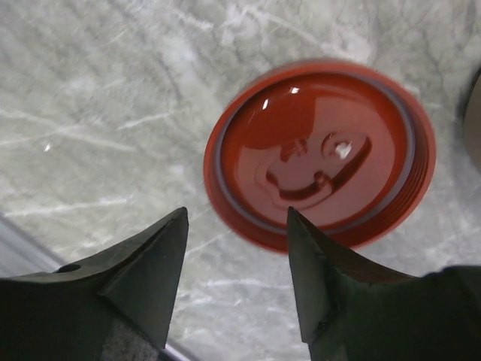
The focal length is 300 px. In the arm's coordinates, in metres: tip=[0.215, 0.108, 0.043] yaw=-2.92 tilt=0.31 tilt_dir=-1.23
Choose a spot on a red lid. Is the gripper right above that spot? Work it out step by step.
Red lid: at (318, 139)
Spot straight below the gripper: (239, 186)
Gap right in the picture ≈ 0.042 m
Gap up in the picture ≈ 0.028 m
Picture right, in the arm's axes = (cos(yaw), sin(yaw)) = (cos(-2.92), sin(-2.92)) = (-0.976, -0.220)
Picture up, in the arm's axes = (-sin(yaw), cos(yaw)) = (0.220, -0.976)
Move = gap right * picture right + gap up * picture up = 0.042 * (-0.976, -0.220) + 0.028 * (0.220, -0.976) = (-0.035, -0.037) m
New position = tip + move = (0.215, 0.108) + (-0.035, -0.037) = (0.180, 0.071) m
Length of the move = sqrt((-0.035)^2 + (-0.037)^2) = 0.051 m
Lined up (within 0.02 m)? 0.051 >= 0.02, so no
